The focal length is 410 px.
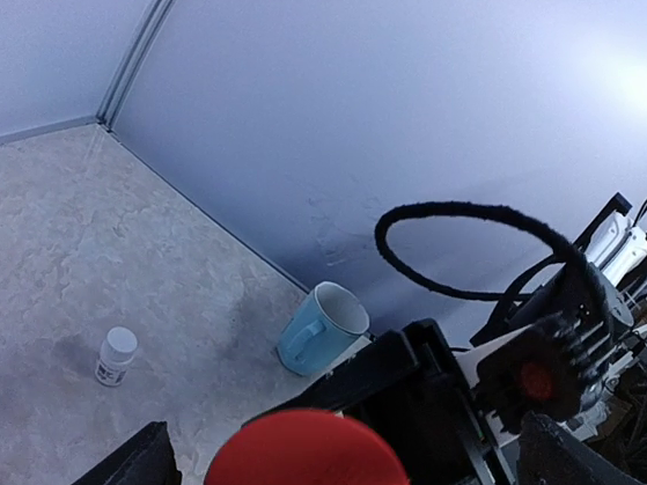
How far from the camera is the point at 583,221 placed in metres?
0.613

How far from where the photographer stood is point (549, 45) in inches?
20.74

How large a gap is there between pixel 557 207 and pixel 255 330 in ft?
1.732

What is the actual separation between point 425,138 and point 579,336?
56.4 centimetres

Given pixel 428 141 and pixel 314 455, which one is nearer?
pixel 314 455

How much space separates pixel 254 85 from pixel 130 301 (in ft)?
1.373

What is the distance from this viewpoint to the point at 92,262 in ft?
1.453

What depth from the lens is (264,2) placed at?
60.7cm

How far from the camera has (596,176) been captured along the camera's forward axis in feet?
1.908

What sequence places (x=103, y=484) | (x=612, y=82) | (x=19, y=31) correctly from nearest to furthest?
(x=103, y=484)
(x=19, y=31)
(x=612, y=82)

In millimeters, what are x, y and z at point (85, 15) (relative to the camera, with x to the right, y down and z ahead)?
(-375, -351, 494)

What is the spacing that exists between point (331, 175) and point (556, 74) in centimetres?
41.5

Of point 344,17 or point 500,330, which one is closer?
point 500,330

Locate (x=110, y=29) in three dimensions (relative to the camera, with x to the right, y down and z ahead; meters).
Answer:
(-0.368, -0.362, 0.570)

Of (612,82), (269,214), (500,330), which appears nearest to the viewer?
(500,330)

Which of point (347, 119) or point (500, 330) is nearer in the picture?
point (500, 330)

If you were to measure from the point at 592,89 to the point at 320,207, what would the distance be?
513 millimetres

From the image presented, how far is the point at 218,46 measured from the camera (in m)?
0.651

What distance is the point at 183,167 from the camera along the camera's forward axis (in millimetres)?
749

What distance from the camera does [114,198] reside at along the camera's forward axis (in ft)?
1.820

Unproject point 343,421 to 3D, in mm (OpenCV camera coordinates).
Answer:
(4, 42, 89)

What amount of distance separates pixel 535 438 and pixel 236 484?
7.2cm

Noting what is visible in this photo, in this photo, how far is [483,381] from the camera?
0.473 ft
